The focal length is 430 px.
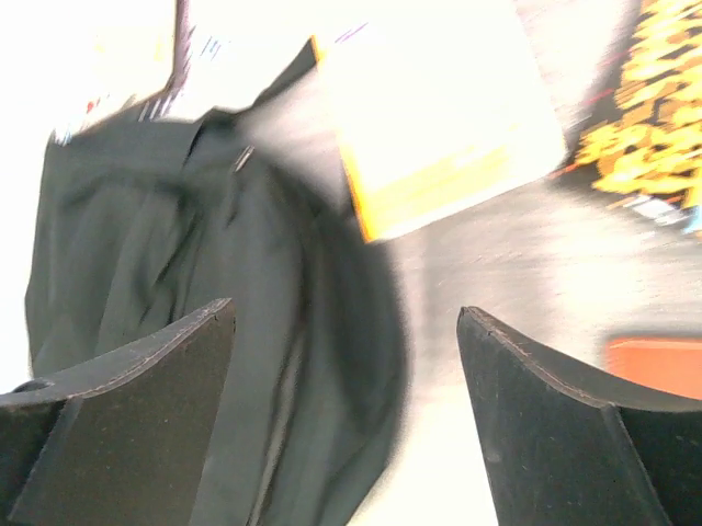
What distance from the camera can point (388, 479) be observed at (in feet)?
0.93

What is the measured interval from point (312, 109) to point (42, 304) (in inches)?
13.52

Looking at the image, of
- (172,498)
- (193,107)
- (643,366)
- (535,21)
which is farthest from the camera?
(193,107)

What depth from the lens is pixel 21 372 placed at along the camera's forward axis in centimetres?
59.2

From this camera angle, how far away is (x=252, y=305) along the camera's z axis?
0.29 metres

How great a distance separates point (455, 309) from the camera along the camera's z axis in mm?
273

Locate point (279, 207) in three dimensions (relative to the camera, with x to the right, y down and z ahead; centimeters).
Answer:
(-4.9, -3.7, 28.6)

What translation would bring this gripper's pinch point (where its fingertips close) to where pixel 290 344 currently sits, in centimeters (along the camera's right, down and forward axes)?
(-3.6, 3.3, 12.0)

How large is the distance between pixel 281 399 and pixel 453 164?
181mm

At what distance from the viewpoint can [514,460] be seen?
0.10 meters

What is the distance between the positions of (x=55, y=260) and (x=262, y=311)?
0.28 m

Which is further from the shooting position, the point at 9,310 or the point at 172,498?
the point at 9,310

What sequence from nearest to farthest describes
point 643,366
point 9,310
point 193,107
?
1. point 643,366
2. point 193,107
3. point 9,310

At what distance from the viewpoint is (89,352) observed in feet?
1.28

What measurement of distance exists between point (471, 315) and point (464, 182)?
14.5cm

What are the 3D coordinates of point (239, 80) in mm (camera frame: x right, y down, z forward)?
(-108, -174, 407)

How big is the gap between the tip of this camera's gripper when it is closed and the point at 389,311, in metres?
0.14

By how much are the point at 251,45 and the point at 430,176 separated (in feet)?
0.81

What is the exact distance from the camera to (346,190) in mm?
328

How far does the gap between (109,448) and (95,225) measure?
1.290ft

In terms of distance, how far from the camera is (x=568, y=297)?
0.24m

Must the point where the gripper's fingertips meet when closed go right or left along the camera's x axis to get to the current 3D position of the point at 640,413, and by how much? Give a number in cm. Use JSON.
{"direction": "right", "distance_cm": 4.1}

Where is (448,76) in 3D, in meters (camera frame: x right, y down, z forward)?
(0.061, -0.119, 0.274)

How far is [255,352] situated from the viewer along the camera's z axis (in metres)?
0.28

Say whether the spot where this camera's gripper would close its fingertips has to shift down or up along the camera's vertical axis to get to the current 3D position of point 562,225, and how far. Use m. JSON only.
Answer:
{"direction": "up", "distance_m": 0.039}

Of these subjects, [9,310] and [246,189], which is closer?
[246,189]

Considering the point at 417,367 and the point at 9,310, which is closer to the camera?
the point at 417,367
